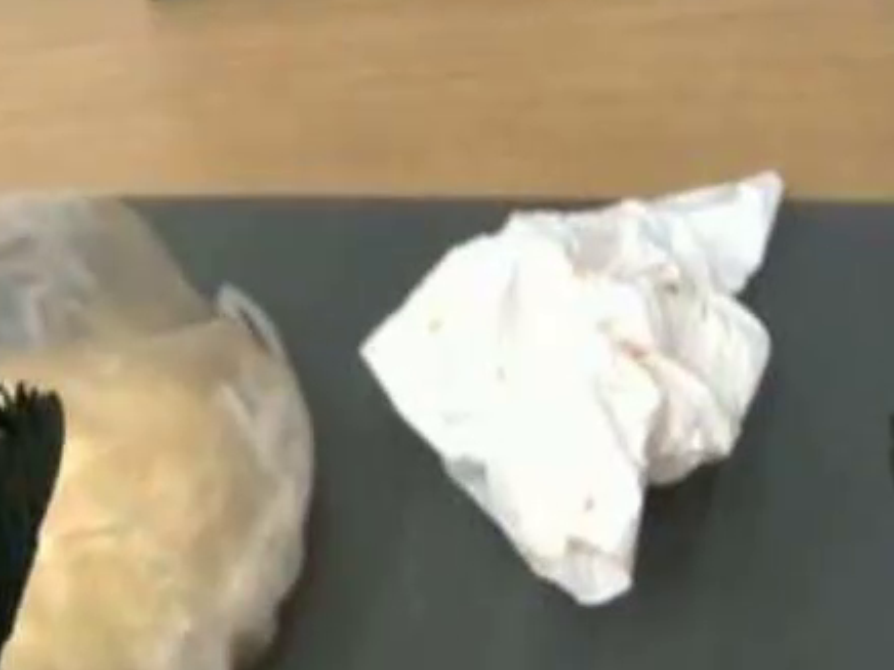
Can u tell how long the crumpled tissue is 117 mm
